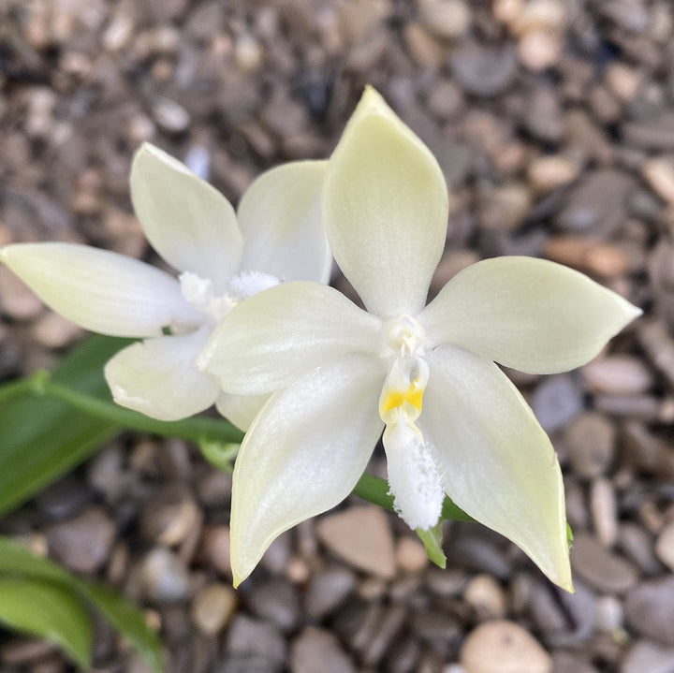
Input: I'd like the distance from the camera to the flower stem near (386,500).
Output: 114 millimetres, roughly.
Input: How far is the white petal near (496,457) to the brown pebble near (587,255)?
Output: I'd say 95 millimetres.
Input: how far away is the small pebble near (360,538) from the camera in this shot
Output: Close to 178 millimetres.
